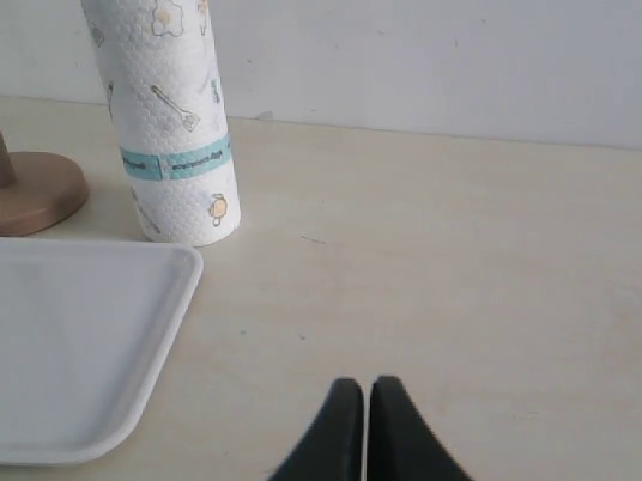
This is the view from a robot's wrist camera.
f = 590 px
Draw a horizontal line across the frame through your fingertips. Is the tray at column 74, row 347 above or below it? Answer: above
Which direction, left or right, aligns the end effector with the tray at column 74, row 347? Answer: left
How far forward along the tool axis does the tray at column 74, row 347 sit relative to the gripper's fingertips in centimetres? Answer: 23.1
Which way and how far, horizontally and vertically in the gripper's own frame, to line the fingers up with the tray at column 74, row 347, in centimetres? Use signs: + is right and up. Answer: (-18.3, -10.8)
